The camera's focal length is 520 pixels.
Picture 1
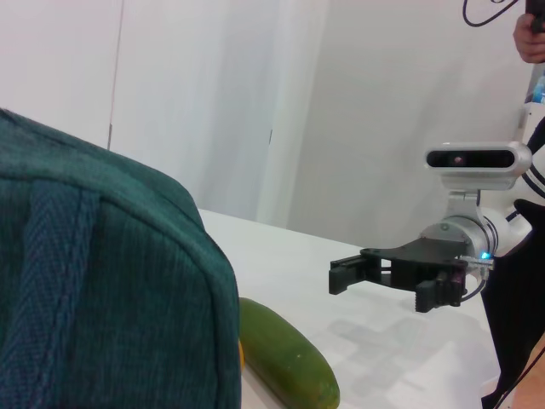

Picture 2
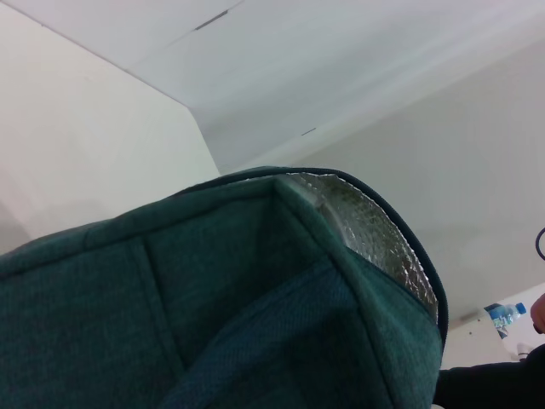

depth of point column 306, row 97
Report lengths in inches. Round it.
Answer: Approx. 40 inches
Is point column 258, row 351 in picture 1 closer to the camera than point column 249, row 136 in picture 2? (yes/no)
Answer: Yes
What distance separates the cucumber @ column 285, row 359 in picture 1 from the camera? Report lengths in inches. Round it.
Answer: Approx. 16 inches
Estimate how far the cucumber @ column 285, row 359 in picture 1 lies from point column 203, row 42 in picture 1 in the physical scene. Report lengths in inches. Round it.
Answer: Approx. 28 inches
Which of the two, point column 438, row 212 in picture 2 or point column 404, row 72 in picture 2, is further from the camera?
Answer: Point column 438, row 212 in picture 2
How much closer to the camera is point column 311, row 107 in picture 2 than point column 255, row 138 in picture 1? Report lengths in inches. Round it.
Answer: 8 inches
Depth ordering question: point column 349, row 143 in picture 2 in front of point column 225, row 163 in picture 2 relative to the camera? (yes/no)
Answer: No
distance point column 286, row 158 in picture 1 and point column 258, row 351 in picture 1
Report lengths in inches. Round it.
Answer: Approx. 46 inches
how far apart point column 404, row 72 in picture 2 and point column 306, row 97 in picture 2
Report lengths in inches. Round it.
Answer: Approx. 10 inches
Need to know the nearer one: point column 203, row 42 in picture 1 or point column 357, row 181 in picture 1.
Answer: Point column 203, row 42 in picture 1
